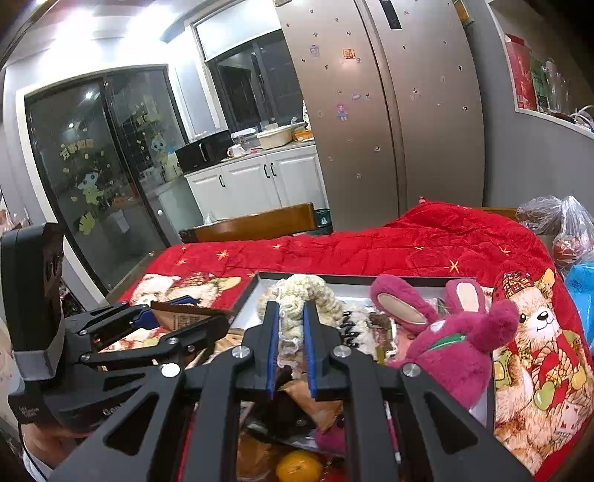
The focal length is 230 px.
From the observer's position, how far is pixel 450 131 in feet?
2.526

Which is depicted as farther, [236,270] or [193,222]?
[193,222]

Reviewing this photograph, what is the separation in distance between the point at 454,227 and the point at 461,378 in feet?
1.017

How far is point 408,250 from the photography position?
0.349m

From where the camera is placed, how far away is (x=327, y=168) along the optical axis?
1130 millimetres

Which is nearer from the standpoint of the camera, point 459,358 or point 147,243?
point 459,358

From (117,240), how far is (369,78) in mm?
1991

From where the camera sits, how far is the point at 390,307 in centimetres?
23.7

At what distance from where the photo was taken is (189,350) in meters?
0.125

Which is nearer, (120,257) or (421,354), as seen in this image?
(421,354)

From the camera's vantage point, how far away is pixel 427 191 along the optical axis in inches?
39.04

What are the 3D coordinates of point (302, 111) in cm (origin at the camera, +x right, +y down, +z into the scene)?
(10.0, -116.4, 169.6)

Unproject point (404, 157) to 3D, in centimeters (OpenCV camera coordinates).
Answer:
(55.5, -44.2, 95.1)

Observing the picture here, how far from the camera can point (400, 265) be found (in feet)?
1.079

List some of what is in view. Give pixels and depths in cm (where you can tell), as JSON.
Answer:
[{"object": "cream woolly scrunchie", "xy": [301, 293]}, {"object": "tray", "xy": [253, 289], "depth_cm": 33.6}, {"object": "magenta plush rabbit", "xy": [457, 341], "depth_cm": 13.3}]

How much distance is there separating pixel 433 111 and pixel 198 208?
2258mm

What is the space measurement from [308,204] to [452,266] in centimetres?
36.6

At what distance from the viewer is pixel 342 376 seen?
7.1 centimetres
